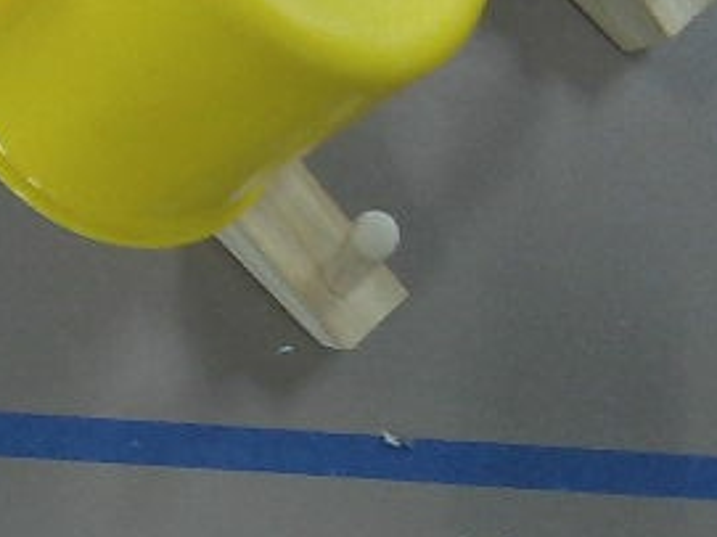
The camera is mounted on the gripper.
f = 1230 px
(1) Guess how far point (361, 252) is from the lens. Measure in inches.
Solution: I'd estimate 8.9 inches.
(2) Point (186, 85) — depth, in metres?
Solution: Close to 0.183 metres.
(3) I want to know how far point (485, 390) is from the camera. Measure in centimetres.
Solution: It's roughly 28.5 centimetres from the lens.
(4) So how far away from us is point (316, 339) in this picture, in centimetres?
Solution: It's roughly 28.0 centimetres from the lens.
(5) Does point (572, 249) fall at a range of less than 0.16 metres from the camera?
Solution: No.
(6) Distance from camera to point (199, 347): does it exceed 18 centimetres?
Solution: Yes.
